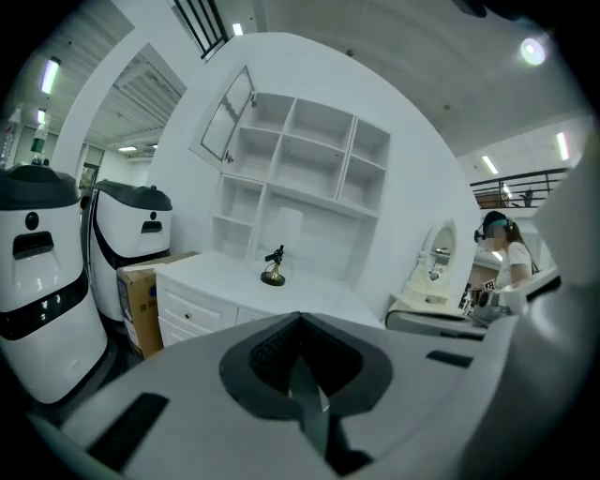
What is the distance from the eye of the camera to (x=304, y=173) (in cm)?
94.5

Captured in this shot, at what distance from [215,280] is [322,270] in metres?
0.715

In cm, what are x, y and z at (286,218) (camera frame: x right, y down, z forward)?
(-5.9, -9.8, 61.9)

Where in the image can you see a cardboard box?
[141, 296]

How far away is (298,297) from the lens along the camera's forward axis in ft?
1.991

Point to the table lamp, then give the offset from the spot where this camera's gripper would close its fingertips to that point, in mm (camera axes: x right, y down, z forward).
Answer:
(275, 271), offset (-131, 99, 583)

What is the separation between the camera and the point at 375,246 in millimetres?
1018

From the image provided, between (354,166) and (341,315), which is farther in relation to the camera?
(354,166)

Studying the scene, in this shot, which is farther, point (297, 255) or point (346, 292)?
point (297, 255)

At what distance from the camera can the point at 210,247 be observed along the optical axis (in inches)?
31.20

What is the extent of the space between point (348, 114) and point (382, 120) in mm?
519

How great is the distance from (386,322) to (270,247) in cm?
91.2

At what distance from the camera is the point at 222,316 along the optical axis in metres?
0.436

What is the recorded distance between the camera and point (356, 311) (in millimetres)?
600

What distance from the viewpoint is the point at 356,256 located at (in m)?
0.932

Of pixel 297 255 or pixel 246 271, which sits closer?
pixel 246 271

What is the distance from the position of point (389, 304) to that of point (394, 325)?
1292 millimetres

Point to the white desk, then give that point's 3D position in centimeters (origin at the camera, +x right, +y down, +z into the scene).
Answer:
(226,280), at (-31.3, 17.0, 55.5)

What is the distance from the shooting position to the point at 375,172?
31.95 inches

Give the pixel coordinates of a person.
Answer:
[506, 258]

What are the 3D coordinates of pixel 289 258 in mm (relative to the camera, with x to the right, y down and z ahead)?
(-75, 124, 1004)

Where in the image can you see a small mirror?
[435, 263]
